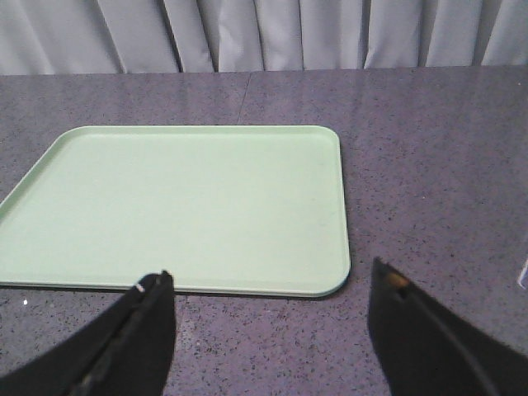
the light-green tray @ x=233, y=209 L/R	left
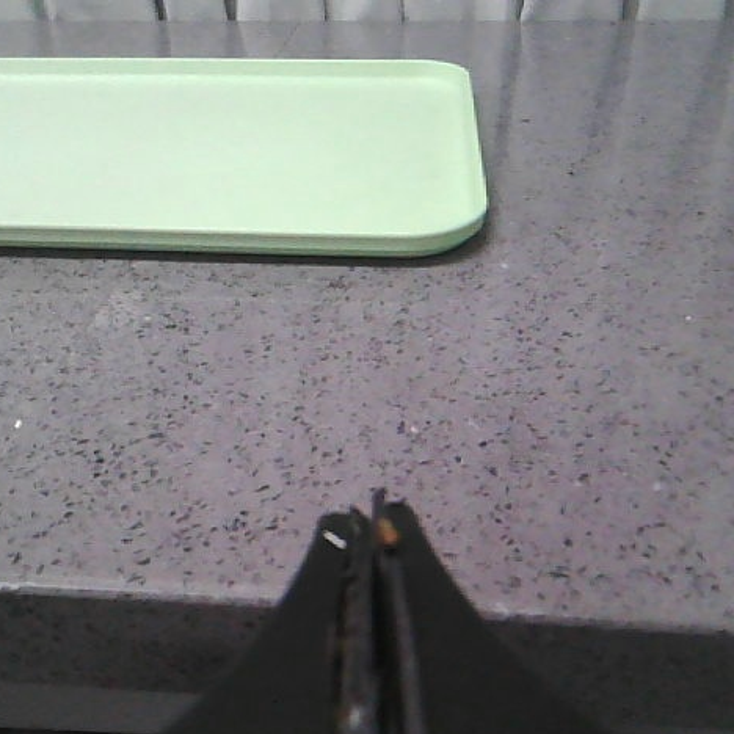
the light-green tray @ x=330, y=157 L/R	left
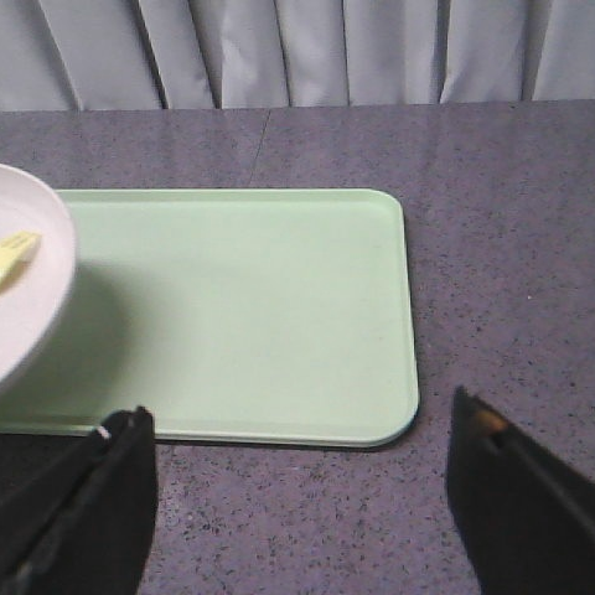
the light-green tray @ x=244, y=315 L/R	left
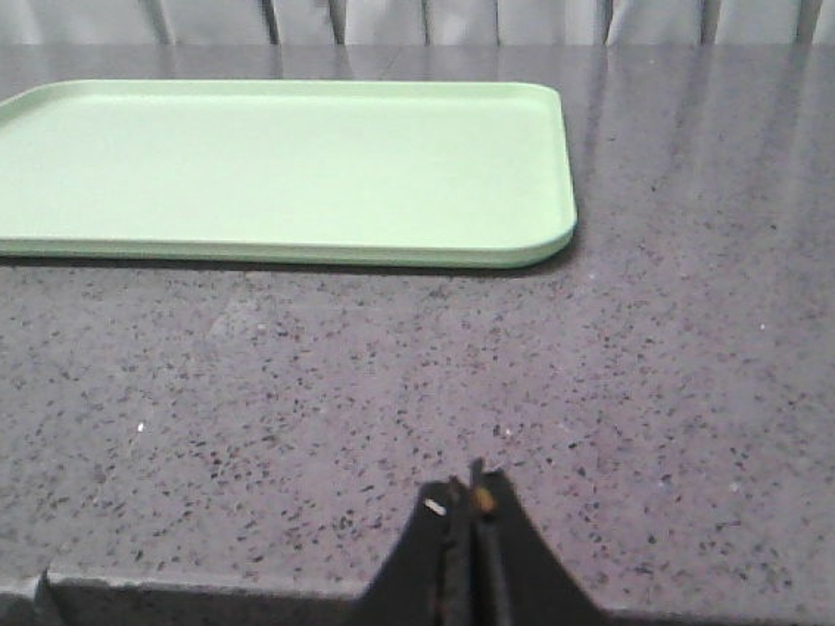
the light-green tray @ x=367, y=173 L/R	left
